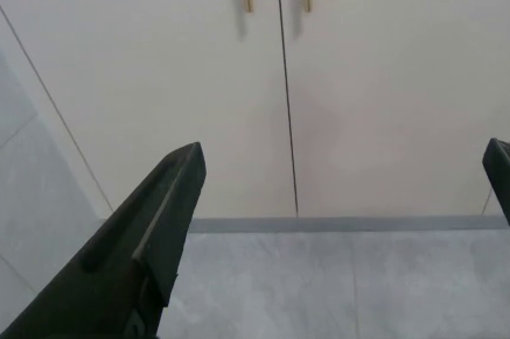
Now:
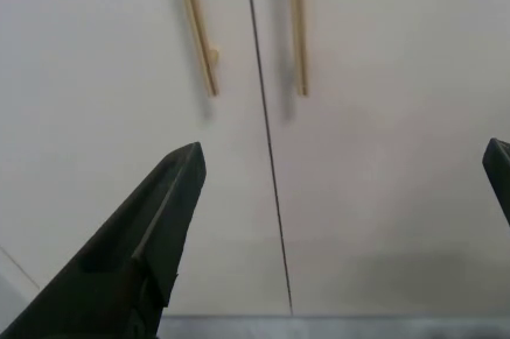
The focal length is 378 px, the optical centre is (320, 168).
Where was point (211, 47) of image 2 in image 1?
out of view
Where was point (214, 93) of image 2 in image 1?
[249, 10]
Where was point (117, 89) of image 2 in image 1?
[188, 11]
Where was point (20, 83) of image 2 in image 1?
[129, 6]
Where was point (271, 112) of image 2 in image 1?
[283, 29]
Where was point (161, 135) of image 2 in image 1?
[212, 45]
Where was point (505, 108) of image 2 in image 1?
[433, 28]
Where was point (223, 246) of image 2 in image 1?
[246, 140]
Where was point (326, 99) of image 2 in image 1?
[317, 20]
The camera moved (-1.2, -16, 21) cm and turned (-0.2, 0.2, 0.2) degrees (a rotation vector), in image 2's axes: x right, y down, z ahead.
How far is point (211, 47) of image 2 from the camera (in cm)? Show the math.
Match in image 1: out of view, so can't triangulate
Depth ~ 31.8 cm
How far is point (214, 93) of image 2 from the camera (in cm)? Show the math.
Match in image 1: (249, 10)
Lens distortion: small
Without the rotation = (249, 10) rotated by (0.2, -0.2, -0.2) degrees = (247, 9)
Disparity in y = 9 - 93 = -84 px
Pixels from centre = 9 - 168 = -159 px
Depth = (focal length * move down - pixels from centre * move ahead) / disparity = (378 * (-16) - (-159) * 21) / (-84) = (-6048 - (-3339)) / (-84) = -2709 / (-84) = 32.2 cm
